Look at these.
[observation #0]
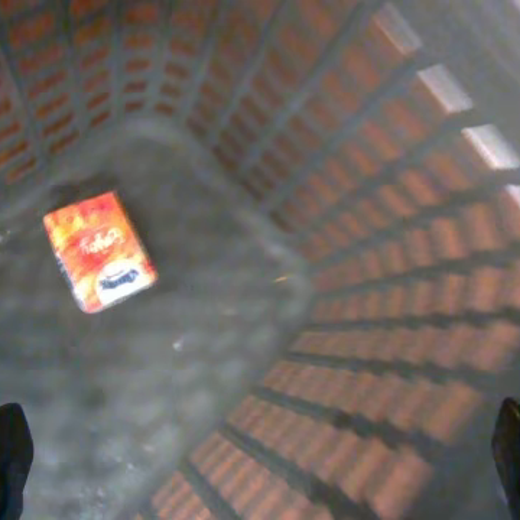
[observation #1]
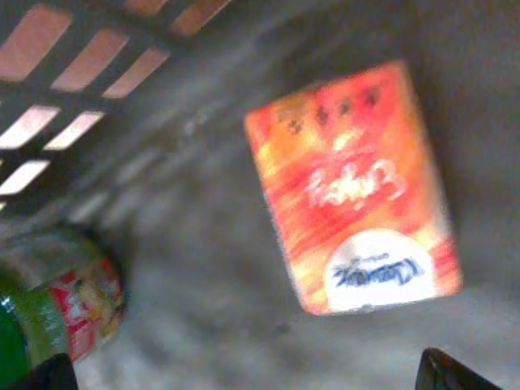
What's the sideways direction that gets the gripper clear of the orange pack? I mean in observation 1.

left

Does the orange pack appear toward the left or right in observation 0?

left

